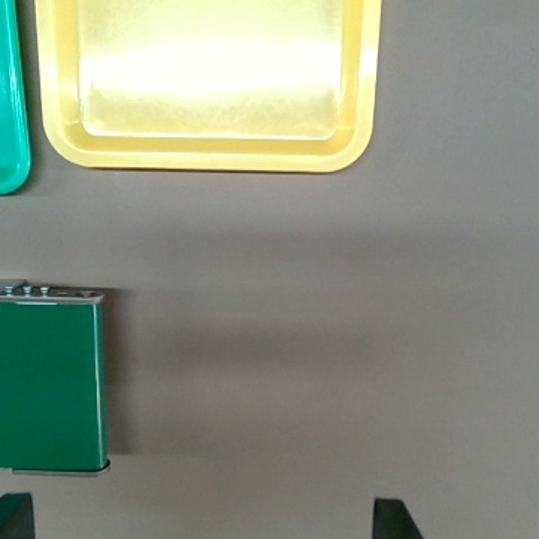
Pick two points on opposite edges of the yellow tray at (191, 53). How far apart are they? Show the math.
True size ≈ 26.3 cm
Edges: (39, 55), (375, 55)
Apparent size = 375 - 39 = 336 px
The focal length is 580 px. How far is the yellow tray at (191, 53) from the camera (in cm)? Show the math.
Distance from the camera = focal length · true size / apparent size = 580 · 26.3 / 336 = 45.4 cm
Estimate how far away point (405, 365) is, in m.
0.540
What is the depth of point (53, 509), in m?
0.587
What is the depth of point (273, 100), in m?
0.481
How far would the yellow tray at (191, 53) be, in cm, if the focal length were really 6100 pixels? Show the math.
Distance from the camera = focal length · true size / apparent size = 6100 · 26.3 / 336 = 477.5 cm
